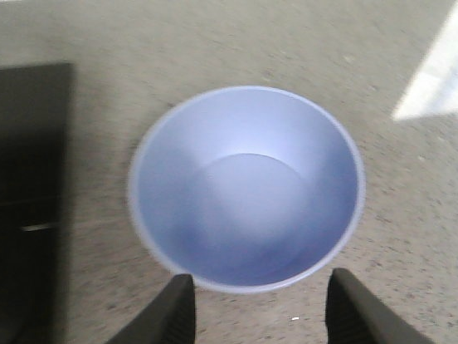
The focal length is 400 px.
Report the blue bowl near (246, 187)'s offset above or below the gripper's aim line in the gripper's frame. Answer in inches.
down: 1.6 inches
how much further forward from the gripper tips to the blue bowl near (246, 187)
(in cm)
20.8 centimeters
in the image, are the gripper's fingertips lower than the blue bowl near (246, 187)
yes
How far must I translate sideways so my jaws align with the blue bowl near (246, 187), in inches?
left: 0.4 inches
